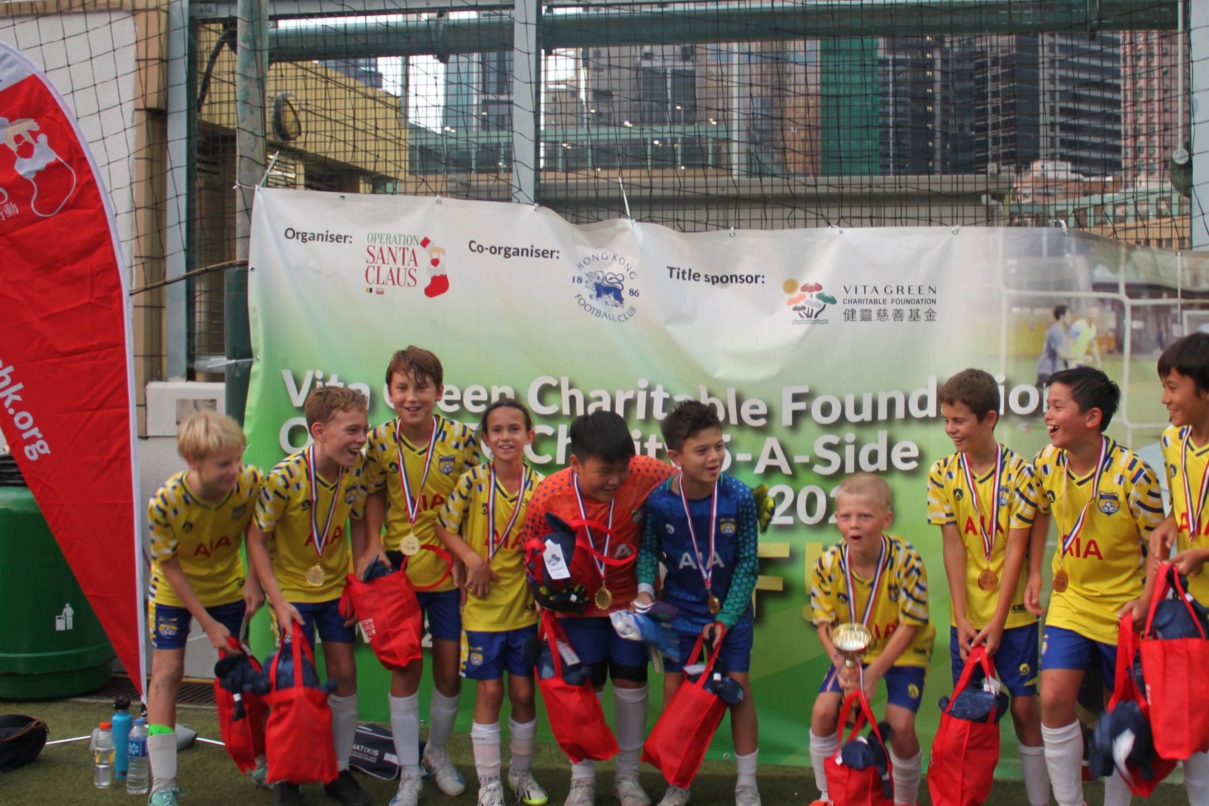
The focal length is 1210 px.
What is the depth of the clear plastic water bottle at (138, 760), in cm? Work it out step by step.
Endpoints: (138, 717), (138, 795)
Real size ≈ 26.2 cm
Size in pixels = 795 − 717 = 78 px
Depth = focal length × real size / size in pixels = 1210 × 26.2 / 78 = 406.4 cm
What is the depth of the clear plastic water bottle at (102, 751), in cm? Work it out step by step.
Endpoints: (99, 724), (107, 788)
Real size ≈ 22.0 cm
Size in pixels = √((107 − 99)² + (788 − 724)²) = 64 px
Depth = focal length × real size / size in pixels = 1210 × 22.0 / 64 = 415.9 cm
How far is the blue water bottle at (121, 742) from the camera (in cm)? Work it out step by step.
Endpoints: (127, 695), (117, 778)
Real size ≈ 28.8 cm
Size in pixels = √((127 − 117)² + (778 − 695)²) = 84 px
Depth = focal length × real size / size in pixels = 1210 × 28.8 / 84 = 414.9 cm
